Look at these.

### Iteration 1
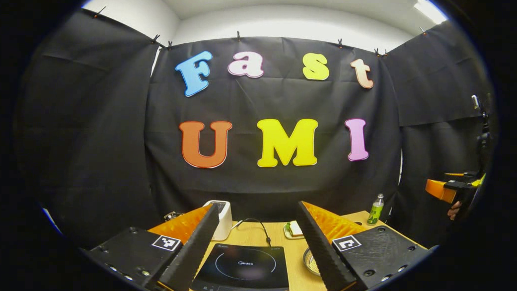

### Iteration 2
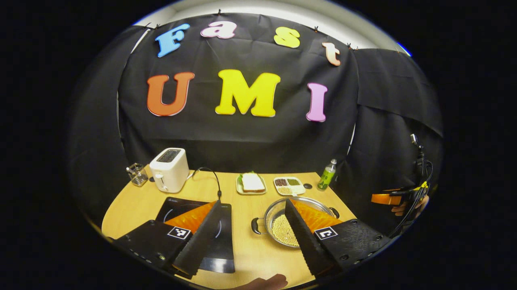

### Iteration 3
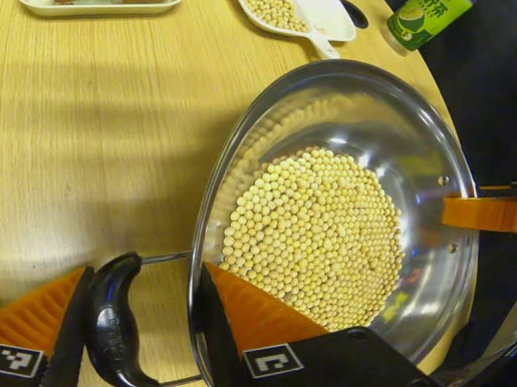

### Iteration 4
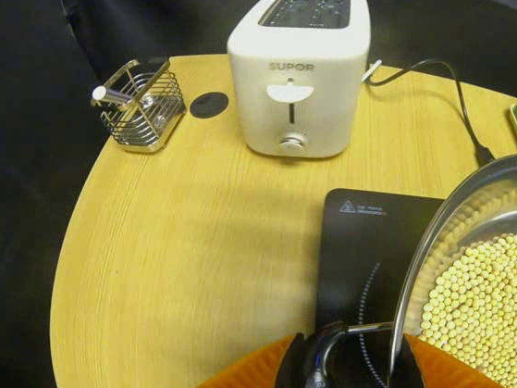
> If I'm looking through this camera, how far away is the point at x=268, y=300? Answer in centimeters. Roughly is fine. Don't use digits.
Twenty-five centimetres
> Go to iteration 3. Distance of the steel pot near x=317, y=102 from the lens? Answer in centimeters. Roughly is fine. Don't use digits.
Twenty-one centimetres
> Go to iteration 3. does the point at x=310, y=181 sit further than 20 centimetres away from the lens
Yes
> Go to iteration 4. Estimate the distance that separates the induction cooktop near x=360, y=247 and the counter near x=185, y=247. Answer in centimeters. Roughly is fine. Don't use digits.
Seventeen centimetres
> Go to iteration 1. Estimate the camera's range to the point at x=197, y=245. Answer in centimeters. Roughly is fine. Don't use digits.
Eight centimetres
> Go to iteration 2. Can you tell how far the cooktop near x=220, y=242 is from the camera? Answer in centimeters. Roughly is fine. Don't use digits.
Twenty-eight centimetres
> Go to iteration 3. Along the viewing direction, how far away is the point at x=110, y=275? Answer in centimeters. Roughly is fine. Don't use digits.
Thirteen centimetres
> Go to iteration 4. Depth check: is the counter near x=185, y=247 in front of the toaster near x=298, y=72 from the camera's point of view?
No
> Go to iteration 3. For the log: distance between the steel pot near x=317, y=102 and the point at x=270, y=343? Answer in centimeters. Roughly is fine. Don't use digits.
Seventeen centimetres
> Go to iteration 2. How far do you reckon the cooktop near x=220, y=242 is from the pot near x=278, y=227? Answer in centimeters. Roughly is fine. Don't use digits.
Twenty-two centimetres
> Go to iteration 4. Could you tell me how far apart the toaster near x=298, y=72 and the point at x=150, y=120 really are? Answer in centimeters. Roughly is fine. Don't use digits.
Twenty centimetres
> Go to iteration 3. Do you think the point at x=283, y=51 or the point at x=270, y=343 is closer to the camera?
The point at x=270, y=343
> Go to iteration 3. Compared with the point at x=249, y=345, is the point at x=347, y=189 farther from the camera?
Yes
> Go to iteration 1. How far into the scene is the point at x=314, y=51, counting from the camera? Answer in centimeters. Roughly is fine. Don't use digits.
Ninety-one centimetres
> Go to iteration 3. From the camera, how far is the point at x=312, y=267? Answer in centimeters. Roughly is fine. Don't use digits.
Twenty-four centimetres
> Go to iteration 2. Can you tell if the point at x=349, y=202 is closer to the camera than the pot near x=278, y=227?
No
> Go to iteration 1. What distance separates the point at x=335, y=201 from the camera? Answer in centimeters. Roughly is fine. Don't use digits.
Ninety-one centimetres
